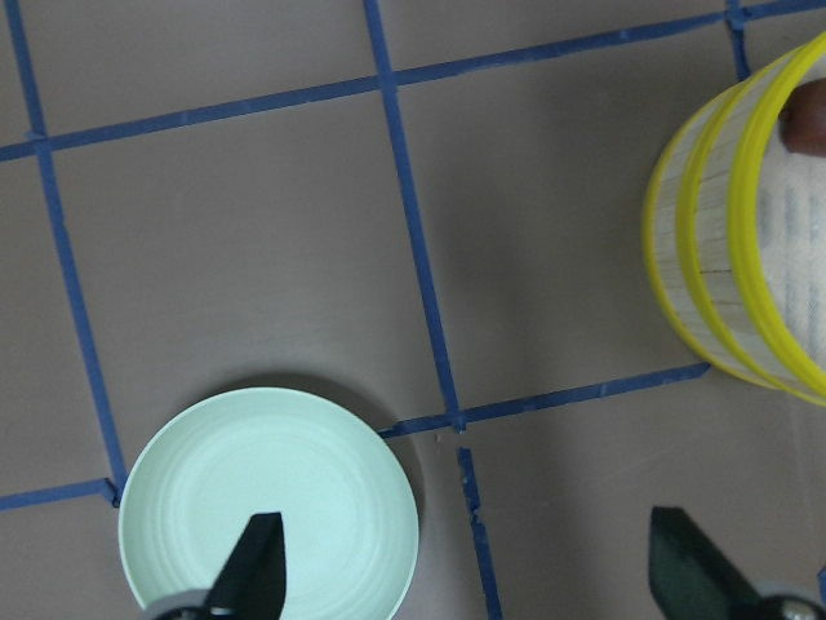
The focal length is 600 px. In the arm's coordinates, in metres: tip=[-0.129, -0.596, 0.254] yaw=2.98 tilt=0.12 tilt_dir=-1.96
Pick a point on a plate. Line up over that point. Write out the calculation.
Plate: at (251, 451)
Where the gripper would land: (427, 393)
Offset right in the image ≈ -0.125 m
Offset up in the image ≈ -0.038 m
Image right, in the arm's axes = (cos(yaw), sin(yaw)) = (cos(2.98), sin(2.98)) = (-0.987, 0.161)
Image up, in the arm's axes = (-sin(yaw), cos(yaw)) = (-0.161, -0.987)
Move = offset right · image right + offset up · image up = -0.125 · (-0.987, 0.161) + (-0.038) · (-0.161, -0.987) = (0.129, 0.017) m
Target = tip + move = (-0.129, -0.596) + (0.129, 0.017) = (0.000, -0.579) m
Distance to move = √(0.129² + 0.017²) = 0.130 m
Lined up already (within 0.02 m)? 0.130 ≥ 0.02, so no
